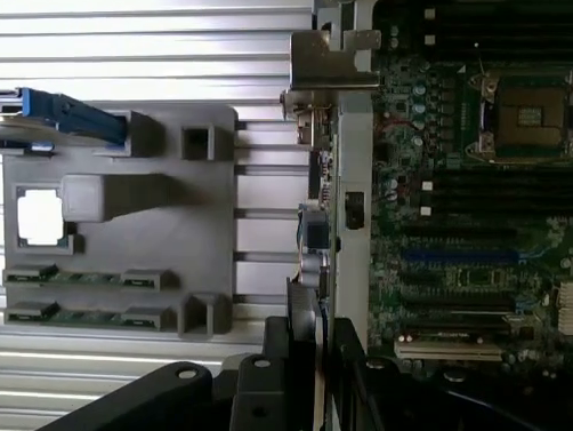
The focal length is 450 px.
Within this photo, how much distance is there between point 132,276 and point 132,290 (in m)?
0.013

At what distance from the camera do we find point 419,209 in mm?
379

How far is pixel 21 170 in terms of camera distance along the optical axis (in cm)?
40.8

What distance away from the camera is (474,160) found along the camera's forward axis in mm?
373

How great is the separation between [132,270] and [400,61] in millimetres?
295

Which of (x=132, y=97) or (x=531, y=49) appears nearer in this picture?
(x=531, y=49)

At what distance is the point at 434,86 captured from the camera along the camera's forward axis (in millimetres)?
369

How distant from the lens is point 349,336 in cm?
13.5

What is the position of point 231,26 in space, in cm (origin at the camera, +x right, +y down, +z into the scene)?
(-5.0, -16.8, 39.7)

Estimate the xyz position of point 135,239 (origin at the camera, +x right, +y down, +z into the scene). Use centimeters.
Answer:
(-13.8, 2.2, 40.8)

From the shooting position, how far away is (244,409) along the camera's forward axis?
0.088 m

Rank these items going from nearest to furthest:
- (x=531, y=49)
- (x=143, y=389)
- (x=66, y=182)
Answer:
(x=143, y=389), (x=66, y=182), (x=531, y=49)

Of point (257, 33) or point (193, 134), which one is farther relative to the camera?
point (257, 33)

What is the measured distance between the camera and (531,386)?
0.385 meters

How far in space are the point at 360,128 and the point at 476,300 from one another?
0.228 metres

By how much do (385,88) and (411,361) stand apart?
23.2 centimetres

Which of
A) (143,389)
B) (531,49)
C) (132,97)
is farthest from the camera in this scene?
(132,97)

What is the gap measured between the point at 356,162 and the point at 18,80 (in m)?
0.357

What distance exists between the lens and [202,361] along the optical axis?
0.419 metres

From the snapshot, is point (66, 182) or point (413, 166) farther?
point (413, 166)

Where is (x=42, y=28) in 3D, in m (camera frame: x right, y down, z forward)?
(-0.228, -0.175, 0.408)

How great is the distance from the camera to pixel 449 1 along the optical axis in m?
0.362

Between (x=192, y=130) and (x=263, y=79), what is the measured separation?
0.083 metres
